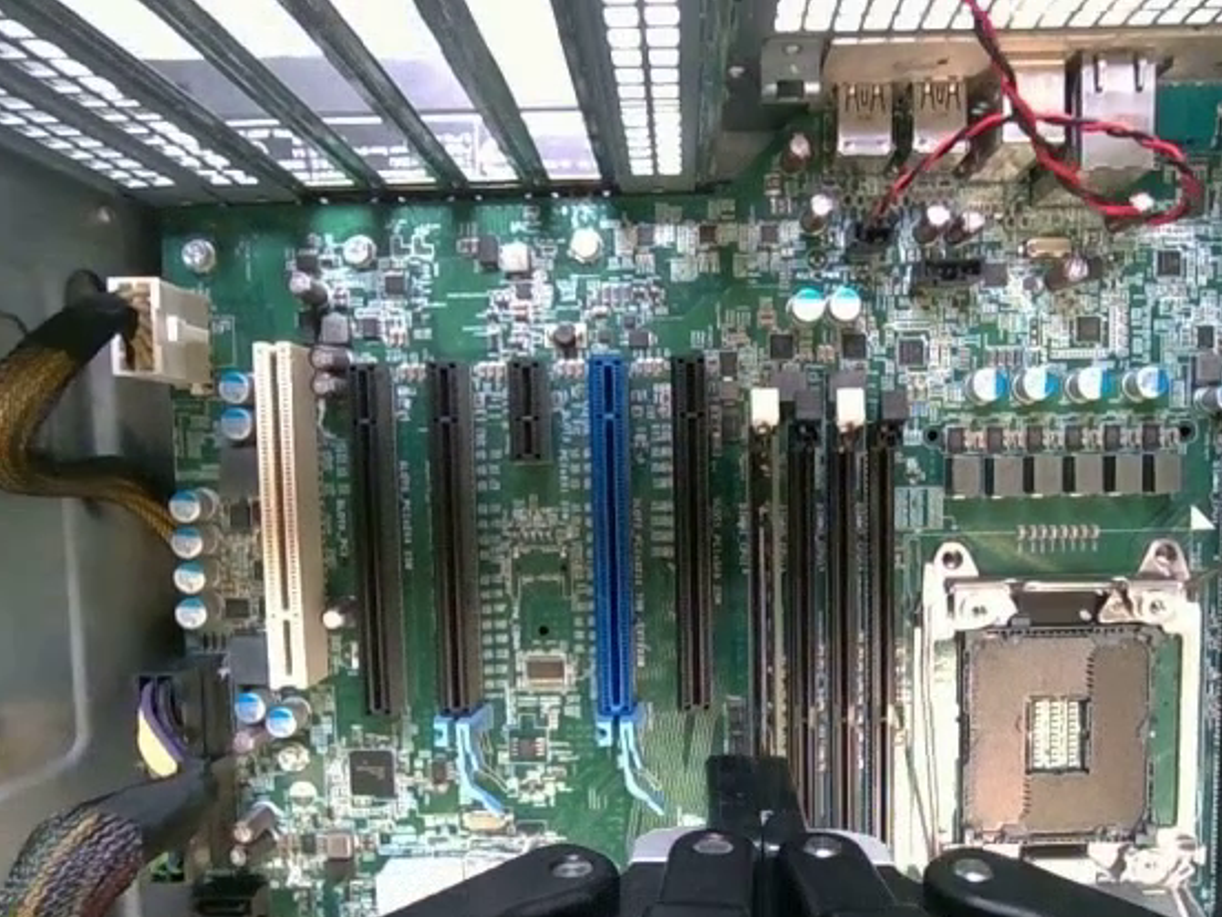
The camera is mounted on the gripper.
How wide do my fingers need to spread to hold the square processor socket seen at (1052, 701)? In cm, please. 4.8 cm.
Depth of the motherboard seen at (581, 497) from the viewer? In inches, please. 9.0 in.
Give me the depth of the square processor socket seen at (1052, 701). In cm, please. 22.9 cm.
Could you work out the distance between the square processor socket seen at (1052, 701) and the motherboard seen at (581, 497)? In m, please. 0.135 m.
